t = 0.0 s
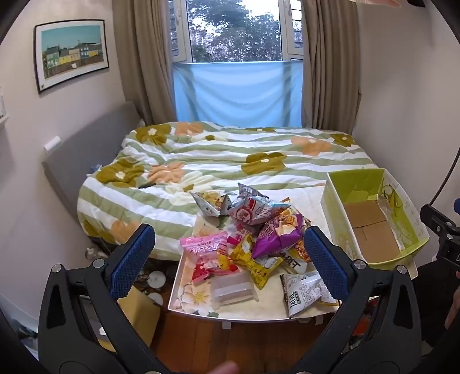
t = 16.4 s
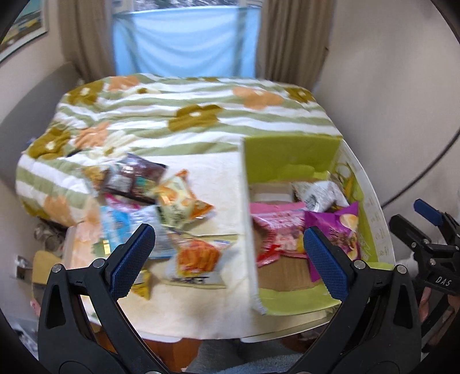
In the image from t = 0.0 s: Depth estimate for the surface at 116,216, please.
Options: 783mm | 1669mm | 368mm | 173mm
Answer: 783mm
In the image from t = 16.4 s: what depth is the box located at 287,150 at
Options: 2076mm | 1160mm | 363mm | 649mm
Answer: 363mm
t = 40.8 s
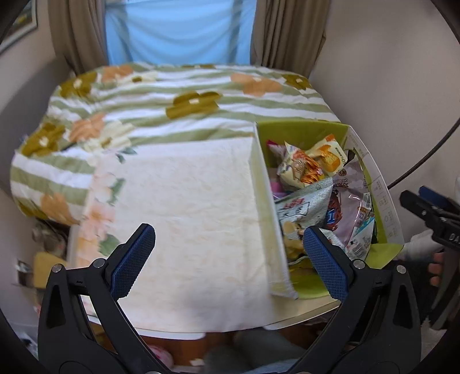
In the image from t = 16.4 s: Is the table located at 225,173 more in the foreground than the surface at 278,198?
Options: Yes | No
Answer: No
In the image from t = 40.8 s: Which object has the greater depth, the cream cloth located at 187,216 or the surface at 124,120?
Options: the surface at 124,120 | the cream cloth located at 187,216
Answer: the surface at 124,120
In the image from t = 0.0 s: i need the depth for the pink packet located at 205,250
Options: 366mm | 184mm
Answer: 366mm
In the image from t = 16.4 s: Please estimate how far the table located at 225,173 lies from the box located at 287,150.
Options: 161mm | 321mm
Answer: 161mm
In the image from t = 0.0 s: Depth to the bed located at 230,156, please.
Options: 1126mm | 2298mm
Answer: 1126mm
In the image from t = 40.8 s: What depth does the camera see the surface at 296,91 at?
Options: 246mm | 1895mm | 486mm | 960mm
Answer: 960mm
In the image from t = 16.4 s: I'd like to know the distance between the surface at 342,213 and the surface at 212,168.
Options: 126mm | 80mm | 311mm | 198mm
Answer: 311mm
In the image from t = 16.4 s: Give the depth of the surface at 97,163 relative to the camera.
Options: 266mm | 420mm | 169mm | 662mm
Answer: 662mm
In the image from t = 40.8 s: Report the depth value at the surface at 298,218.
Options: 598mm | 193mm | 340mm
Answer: 193mm
